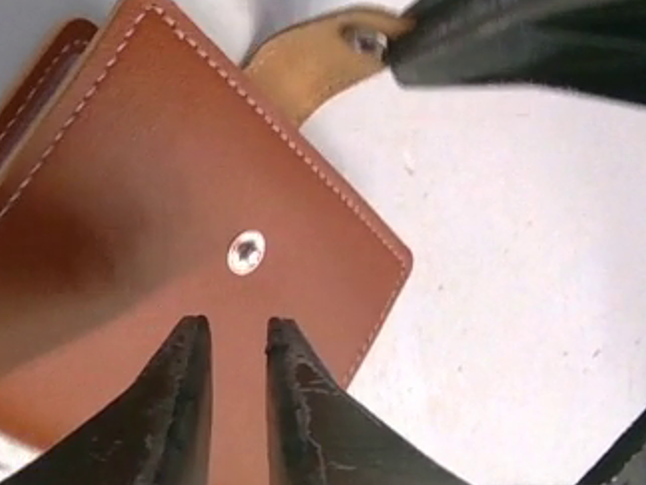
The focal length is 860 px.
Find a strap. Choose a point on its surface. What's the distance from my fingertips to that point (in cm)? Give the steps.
Where the fingertips would meet: pixel (236, 335), depth ≈ 14.9 cm
Strap: pixel (320, 54), depth ≈ 18.2 cm
Forward = object depth - fingertip depth = 18.2 - 14.9 = 3.3 cm
Right of the fingertips ≈ 1.7 cm
Down from the fingertips ≈ -5.5 cm
Straight-line distance = √(forward² + right² + down²) = √(3.3² + 1.7² + (-5.5)²) = 6.6 cm
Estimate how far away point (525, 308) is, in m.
0.289
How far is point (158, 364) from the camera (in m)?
0.119
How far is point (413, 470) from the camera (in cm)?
8.2
